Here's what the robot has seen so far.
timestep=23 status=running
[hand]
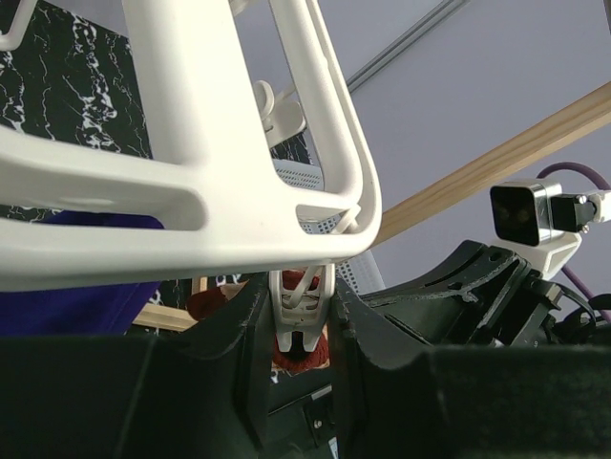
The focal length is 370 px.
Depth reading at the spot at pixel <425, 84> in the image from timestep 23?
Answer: approximately 95cm
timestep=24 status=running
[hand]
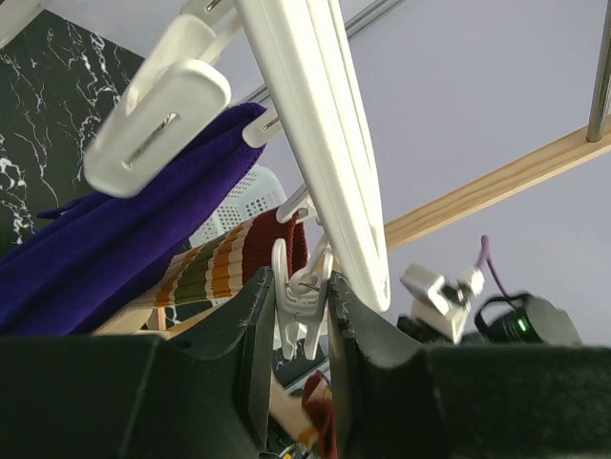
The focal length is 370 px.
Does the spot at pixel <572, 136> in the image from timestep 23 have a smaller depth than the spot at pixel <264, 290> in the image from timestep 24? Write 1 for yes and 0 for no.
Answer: 0
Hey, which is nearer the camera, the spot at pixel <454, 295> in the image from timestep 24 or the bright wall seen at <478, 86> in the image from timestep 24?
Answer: the spot at pixel <454, 295> in the image from timestep 24
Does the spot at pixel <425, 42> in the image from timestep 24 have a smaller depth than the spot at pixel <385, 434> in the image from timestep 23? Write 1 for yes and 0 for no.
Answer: 0
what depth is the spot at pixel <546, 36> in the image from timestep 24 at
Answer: approximately 77cm
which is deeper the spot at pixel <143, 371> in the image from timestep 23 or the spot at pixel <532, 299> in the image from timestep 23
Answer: the spot at pixel <532, 299> in the image from timestep 23
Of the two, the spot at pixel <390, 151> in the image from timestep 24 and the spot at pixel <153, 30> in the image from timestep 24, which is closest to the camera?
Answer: the spot at pixel <153, 30> in the image from timestep 24
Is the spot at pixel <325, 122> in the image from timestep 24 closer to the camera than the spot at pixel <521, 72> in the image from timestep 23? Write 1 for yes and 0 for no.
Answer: 1
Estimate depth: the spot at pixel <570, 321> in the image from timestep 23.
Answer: approximately 23cm
